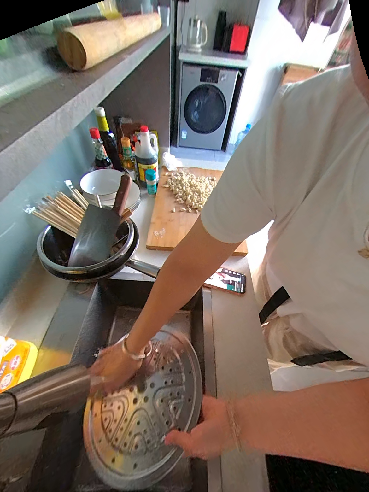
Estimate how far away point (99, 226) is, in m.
0.525
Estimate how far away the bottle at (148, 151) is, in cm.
72.5
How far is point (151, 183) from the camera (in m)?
0.716
